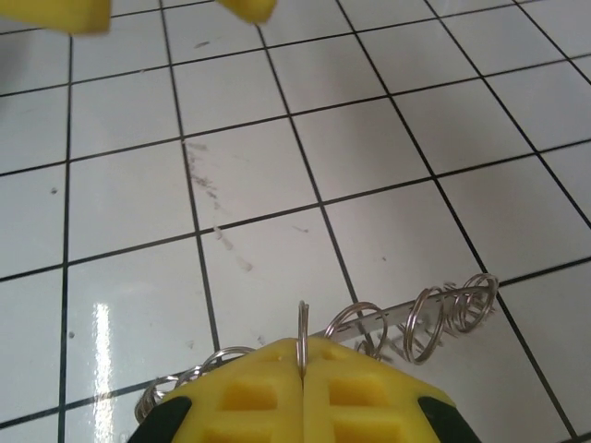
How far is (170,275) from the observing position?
0.267 m

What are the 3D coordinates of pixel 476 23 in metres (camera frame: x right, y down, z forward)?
(0.204, -0.227, 0.405)

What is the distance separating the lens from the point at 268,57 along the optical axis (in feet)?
1.248

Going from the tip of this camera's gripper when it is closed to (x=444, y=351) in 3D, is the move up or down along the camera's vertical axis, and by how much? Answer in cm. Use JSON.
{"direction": "down", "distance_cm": 5.0}

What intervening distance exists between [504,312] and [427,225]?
0.082m

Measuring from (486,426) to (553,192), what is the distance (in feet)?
0.646

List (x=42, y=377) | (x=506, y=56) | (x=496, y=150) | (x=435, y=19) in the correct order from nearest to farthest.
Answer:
(x=42, y=377) < (x=496, y=150) < (x=506, y=56) < (x=435, y=19)

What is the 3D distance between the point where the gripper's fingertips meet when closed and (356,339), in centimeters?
16.2

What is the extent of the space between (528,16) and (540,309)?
13.73 inches

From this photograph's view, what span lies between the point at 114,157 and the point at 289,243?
0.175 meters

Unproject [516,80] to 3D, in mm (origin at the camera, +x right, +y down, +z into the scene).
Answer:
(223, -145, 363)

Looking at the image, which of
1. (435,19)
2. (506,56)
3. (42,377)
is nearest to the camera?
(42,377)

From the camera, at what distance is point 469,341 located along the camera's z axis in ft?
0.806

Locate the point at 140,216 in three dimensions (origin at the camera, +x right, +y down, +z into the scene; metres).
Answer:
(-0.123, -0.007, 0.290)

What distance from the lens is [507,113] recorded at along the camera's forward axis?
342mm

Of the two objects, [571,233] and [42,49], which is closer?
[571,233]

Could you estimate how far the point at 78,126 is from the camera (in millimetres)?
334

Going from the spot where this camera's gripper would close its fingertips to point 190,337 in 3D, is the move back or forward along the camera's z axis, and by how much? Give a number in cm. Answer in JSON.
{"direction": "forward", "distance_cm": 15.4}

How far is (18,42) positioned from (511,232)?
0.518m

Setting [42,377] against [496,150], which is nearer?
[42,377]

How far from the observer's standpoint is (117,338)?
247 mm

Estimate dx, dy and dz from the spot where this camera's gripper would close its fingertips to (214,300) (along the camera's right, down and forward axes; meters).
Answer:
(-0.059, 0.019, 0.166)

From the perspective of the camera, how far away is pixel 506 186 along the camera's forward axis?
304 millimetres

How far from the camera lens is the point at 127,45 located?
1.270 feet

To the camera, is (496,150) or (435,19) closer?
(496,150)

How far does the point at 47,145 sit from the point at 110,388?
0.224 meters

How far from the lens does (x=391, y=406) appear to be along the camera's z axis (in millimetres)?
61
